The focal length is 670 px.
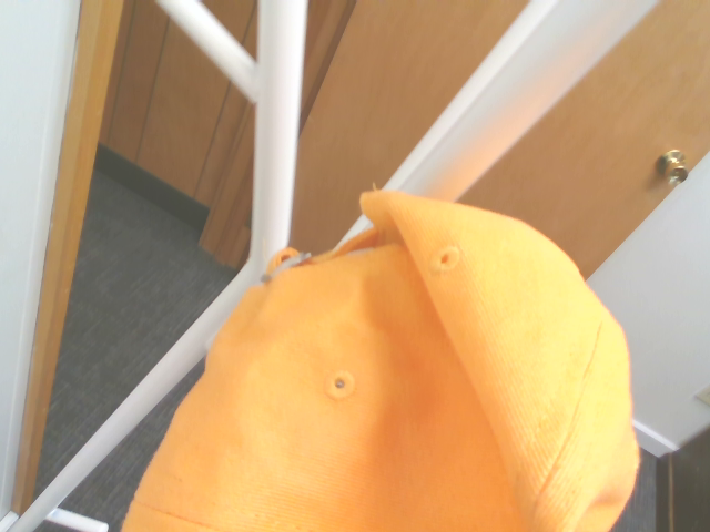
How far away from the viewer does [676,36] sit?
137.3 centimetres

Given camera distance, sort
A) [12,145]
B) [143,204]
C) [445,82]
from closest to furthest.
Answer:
[12,145]
[445,82]
[143,204]

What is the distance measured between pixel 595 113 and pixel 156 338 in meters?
1.19

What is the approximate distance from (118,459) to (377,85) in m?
1.01

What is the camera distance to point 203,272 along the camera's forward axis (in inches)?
76.76

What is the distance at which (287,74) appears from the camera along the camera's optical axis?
0.27m

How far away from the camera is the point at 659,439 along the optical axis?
2.10 metres

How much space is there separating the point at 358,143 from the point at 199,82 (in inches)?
18.12

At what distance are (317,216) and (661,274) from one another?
919 mm

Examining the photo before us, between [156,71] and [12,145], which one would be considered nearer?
[12,145]

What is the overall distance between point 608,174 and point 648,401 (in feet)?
2.70

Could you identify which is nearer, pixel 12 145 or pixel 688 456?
pixel 12 145

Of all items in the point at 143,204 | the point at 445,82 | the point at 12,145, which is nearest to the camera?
the point at 12,145

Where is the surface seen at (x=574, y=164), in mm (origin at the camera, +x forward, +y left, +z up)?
(1596, -513, 225)

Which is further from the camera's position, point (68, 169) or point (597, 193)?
point (597, 193)

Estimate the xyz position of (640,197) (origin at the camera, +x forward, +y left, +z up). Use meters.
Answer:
(1.594, -0.668, 0.146)

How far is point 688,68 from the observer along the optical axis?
4.588 feet

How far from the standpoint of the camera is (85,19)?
59.7 cm

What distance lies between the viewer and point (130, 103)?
186.3 centimetres

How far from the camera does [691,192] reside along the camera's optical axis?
1.63 meters

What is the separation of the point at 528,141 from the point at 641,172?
0.26 meters

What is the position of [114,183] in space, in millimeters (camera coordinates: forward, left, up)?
(2040, 728, 231)

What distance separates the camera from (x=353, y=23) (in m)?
1.47
